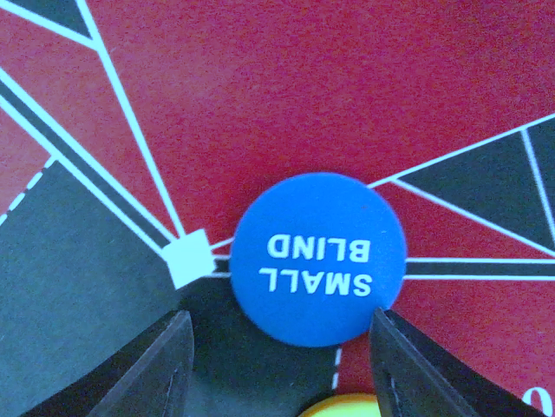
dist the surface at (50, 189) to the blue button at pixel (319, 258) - 7.5 cm
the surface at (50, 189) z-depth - 9.1 cm
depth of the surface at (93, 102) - 8.9 cm
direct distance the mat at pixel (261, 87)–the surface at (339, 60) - 2.2 cm
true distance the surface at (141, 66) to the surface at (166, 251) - 5.0 cm
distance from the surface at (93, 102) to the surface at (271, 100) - 4.7 cm
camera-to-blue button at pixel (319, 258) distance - 9.2 cm
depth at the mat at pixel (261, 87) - 9.1 cm
